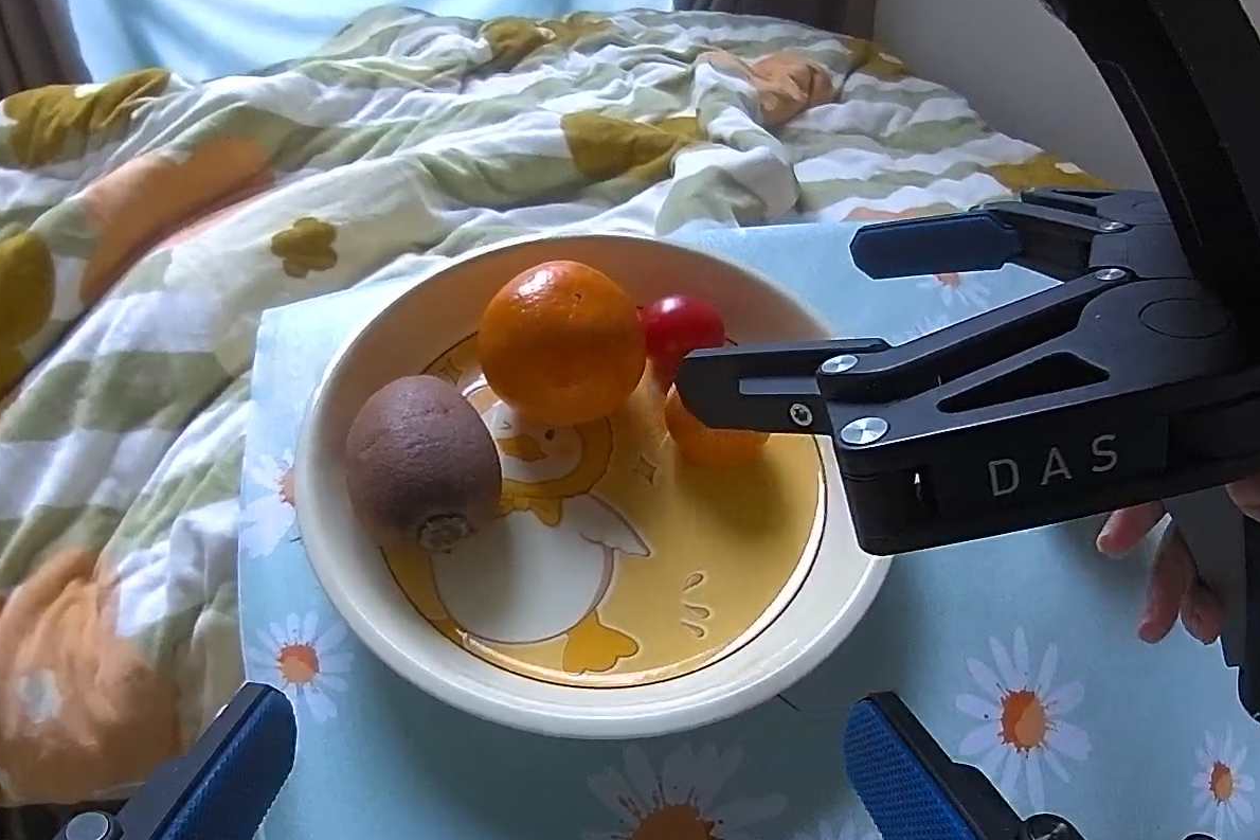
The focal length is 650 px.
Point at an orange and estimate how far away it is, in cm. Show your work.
Position in the image: (562, 352)
Edges: (491, 298), (635, 388)
Size in pixels = √((635 - 491)² + (388 - 298)²) = 170 px
Real size ≈ 5.9 cm
Distance = focal length × real size / size in pixels = 650 × 5.9 / 170 = 22.6 cm
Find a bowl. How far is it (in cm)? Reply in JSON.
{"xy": [639, 590], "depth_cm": 21.3}
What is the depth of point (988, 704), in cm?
19.0
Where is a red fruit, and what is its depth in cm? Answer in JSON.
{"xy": [680, 323], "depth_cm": 24.5}
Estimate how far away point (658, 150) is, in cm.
65.1
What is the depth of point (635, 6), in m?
1.17
